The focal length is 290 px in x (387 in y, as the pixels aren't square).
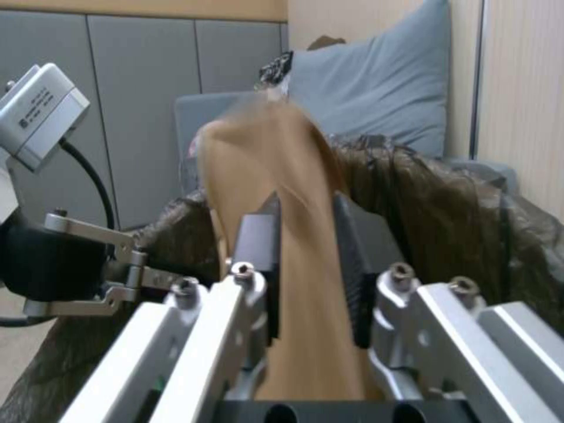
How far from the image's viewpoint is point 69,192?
5.026 feet

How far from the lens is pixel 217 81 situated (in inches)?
69.94

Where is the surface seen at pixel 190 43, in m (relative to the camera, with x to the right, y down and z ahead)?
(-0.544, -0.744, 1.679)

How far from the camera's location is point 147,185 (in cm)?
174.0

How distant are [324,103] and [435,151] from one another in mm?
407

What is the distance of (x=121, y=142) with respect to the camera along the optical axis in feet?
5.371

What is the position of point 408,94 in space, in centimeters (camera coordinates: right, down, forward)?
(38.8, -27.2, 87.6)

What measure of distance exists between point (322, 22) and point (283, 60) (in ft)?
1.102

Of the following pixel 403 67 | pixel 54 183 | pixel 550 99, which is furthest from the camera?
pixel 54 183

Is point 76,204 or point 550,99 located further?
point 76,204

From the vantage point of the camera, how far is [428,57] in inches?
34.72

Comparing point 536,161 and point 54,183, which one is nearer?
point 536,161

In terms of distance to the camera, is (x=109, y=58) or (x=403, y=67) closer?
(x=403, y=67)

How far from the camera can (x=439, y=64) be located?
0.876 metres

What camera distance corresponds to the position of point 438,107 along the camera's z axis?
0.854 metres

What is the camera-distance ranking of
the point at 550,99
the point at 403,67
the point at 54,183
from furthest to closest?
the point at 54,183, the point at 403,67, the point at 550,99

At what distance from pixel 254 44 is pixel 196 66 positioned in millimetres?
379

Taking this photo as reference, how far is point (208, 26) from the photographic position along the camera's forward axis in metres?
1.691

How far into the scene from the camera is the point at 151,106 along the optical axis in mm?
1667

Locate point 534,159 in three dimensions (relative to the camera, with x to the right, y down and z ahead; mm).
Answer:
(666, -104, 748)

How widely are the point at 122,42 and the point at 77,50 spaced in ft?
0.701

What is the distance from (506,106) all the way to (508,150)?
93 millimetres

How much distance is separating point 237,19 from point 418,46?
3.972 ft
